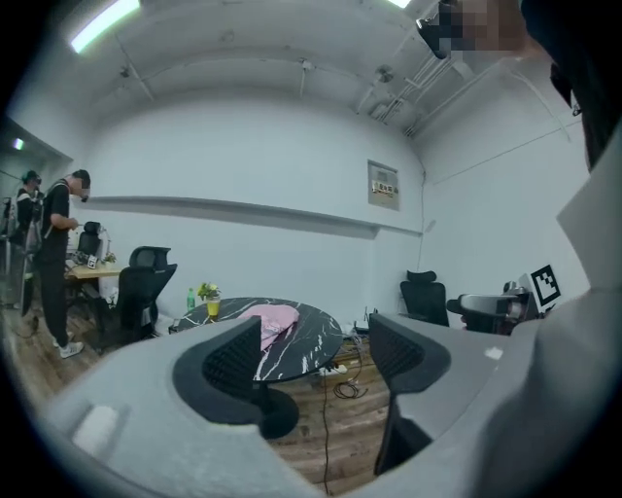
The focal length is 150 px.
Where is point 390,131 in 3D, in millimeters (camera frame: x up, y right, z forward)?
(1600, 1071, 1629)

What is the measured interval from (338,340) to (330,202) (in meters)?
1.13

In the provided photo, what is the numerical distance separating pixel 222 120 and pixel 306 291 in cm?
205.6

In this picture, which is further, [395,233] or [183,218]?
[395,233]

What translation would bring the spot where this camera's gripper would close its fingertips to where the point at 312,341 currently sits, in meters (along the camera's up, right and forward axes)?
(-0.351, -0.015, 0.440)

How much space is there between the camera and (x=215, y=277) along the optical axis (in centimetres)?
122.2

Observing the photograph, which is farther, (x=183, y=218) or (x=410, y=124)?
(x=410, y=124)

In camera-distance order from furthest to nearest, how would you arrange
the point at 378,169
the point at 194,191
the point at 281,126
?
the point at 378,169 > the point at 281,126 > the point at 194,191

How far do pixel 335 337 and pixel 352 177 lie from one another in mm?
1424

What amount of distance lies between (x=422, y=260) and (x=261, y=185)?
197.3 cm

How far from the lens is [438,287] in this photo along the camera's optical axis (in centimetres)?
126.4

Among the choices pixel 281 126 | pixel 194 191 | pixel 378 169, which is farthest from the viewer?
pixel 378 169

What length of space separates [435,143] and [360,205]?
1555 millimetres

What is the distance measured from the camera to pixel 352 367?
1.04 metres

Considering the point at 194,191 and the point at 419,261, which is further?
the point at 419,261

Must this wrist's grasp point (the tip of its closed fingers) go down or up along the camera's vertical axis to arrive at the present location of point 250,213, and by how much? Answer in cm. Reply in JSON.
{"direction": "up", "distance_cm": 35.9}

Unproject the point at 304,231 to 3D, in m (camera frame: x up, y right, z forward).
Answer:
(0.140, -0.092, 1.436)

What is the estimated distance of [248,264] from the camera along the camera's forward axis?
130.1 cm

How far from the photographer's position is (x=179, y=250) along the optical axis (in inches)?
45.39

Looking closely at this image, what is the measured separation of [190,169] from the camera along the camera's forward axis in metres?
1.08

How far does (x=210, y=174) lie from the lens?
44.13 inches

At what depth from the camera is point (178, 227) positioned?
3.810 feet

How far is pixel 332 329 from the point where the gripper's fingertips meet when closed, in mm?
689

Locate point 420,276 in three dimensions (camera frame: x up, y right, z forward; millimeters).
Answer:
(-350, 1175, 1403)

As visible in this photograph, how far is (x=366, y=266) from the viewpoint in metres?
1.56

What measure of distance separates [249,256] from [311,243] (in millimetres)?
609

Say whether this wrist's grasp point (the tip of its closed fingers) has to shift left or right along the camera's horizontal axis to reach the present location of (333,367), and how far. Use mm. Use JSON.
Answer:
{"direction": "right", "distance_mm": 159}
